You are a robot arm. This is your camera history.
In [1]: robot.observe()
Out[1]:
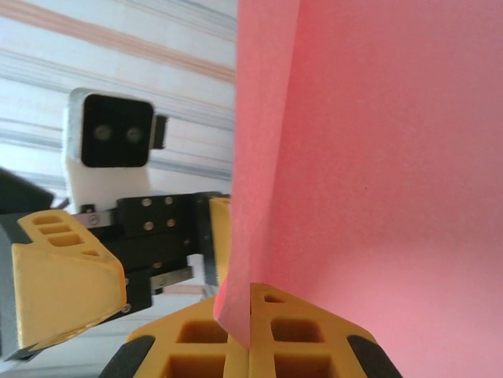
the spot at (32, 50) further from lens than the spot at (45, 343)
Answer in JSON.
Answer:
{"result": true}
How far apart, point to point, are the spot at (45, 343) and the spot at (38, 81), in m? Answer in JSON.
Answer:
{"result_m": 0.594}
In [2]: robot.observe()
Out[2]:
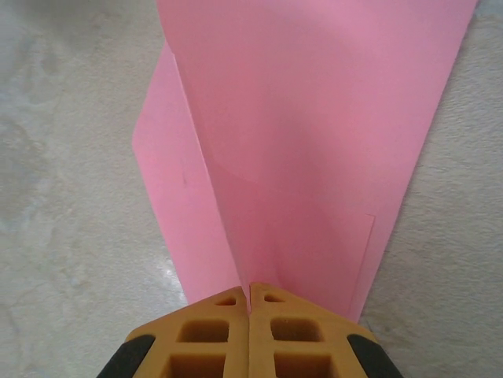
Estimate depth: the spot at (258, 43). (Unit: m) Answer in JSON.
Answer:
{"result_m": 0.105}
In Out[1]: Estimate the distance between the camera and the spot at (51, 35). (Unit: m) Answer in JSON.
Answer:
{"result_m": 0.539}
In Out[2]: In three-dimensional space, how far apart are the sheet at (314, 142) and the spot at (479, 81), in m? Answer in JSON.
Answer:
{"result_m": 0.046}
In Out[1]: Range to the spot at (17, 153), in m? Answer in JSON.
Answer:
{"result_m": 0.559}
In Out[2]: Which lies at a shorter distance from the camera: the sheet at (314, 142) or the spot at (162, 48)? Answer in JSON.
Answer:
{"result": "sheet at (314, 142)"}
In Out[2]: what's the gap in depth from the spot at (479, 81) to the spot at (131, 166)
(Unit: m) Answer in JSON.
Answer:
{"result_m": 0.037}
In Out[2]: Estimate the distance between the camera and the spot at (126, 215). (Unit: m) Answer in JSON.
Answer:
{"result_m": 0.119}
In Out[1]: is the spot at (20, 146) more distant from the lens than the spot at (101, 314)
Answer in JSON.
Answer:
{"result": true}
